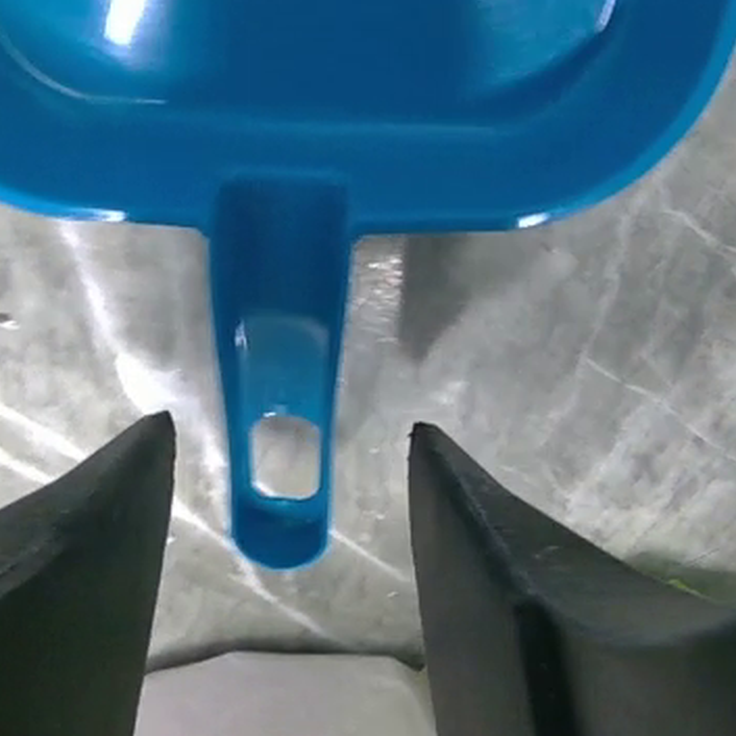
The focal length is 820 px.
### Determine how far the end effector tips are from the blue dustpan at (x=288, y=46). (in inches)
2.7

